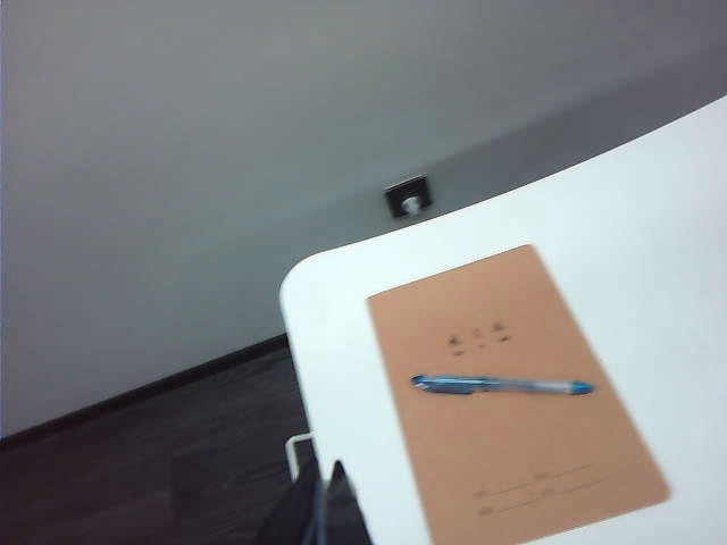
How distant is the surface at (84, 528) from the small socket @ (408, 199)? 109.7 cm
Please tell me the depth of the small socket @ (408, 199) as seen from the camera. 105.2 cm
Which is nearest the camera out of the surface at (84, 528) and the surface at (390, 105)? the surface at (390, 105)
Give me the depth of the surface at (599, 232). 51.6 cm
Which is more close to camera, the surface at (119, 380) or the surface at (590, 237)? the surface at (590, 237)
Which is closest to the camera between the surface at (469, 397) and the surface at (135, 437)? the surface at (469, 397)
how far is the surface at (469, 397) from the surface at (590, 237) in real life 20.6 cm
